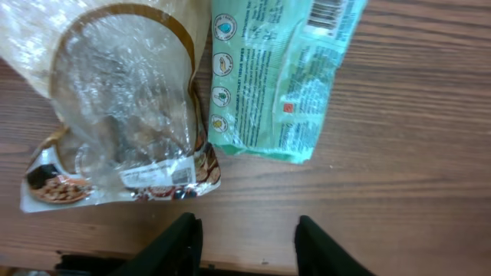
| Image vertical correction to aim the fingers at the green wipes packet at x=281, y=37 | up |
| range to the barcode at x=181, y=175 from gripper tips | 102 mm |
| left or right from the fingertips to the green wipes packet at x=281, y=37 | right |
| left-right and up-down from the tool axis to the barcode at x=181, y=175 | 48 mm to the left; 35 mm down |
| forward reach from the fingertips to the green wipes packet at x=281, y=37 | 66 mm |
